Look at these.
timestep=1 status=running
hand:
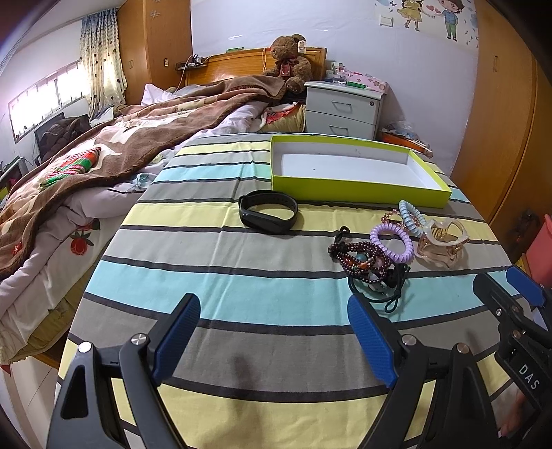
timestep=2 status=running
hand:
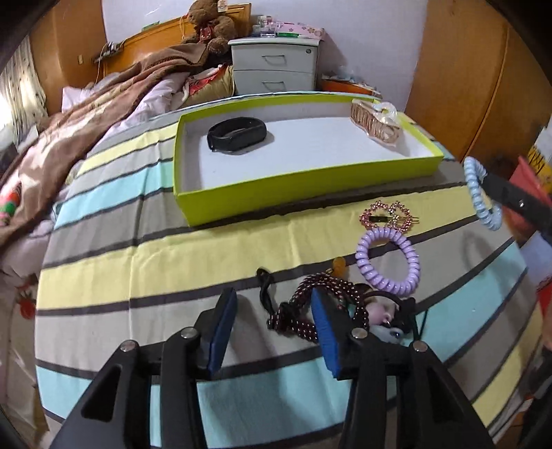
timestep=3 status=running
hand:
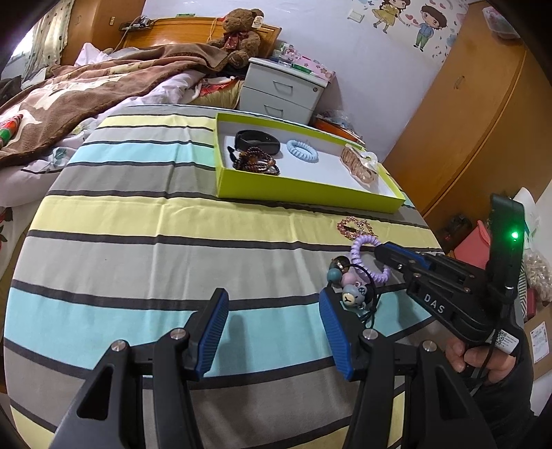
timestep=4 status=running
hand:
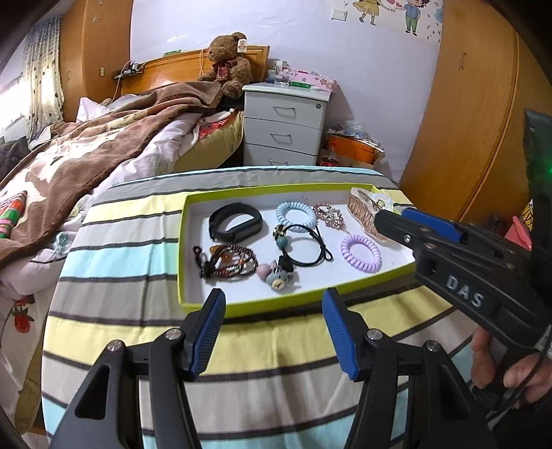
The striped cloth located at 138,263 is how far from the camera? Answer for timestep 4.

0.206 m

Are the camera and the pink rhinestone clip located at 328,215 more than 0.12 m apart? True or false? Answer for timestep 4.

true

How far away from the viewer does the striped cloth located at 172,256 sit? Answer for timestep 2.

0.140 m

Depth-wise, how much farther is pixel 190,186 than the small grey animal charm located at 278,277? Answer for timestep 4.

0.121 m

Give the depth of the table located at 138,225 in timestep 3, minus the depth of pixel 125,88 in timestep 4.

-1.097 m

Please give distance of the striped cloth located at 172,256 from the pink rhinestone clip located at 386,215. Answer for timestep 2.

0.174 m

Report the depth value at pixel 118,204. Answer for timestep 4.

0.274 m

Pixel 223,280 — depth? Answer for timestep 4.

0.203 m

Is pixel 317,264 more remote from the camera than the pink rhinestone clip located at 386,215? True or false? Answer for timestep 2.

false

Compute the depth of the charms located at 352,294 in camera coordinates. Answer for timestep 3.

0.155 m

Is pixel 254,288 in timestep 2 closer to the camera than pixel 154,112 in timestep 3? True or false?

true

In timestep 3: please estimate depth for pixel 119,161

0.184 m

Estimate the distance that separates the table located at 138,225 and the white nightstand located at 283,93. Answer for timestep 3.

1.016 m

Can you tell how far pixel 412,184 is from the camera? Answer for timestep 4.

1.067 m

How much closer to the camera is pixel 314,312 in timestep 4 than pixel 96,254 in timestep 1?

0.223 m

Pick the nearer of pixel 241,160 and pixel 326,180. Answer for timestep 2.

pixel 326,180

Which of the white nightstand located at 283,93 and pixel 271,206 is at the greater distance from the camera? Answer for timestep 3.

the white nightstand located at 283,93

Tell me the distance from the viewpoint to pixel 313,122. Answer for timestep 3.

1.174 m

